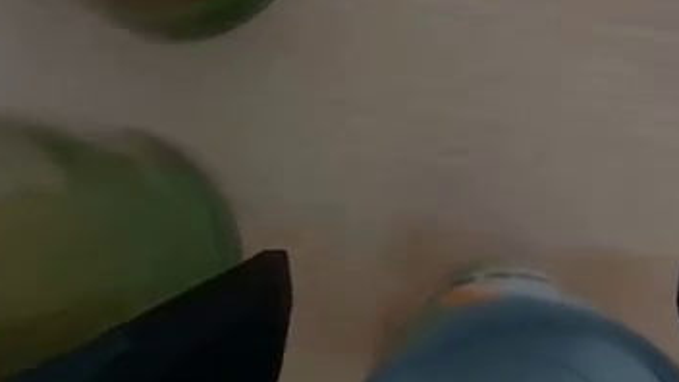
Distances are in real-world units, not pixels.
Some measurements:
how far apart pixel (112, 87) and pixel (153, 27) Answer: About 0.8 in, straight-line.
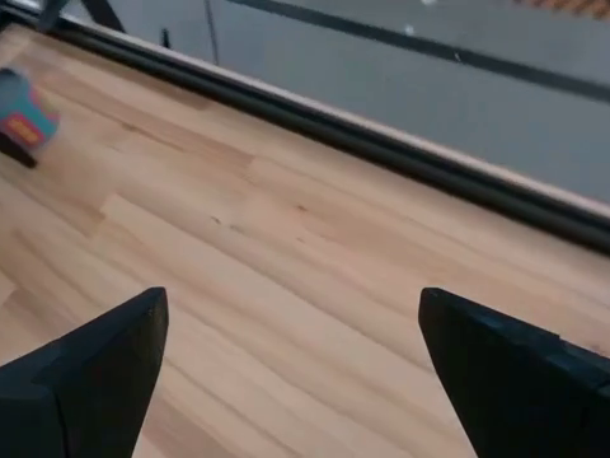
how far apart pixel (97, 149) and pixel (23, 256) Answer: About 5.0 in, straight-line.
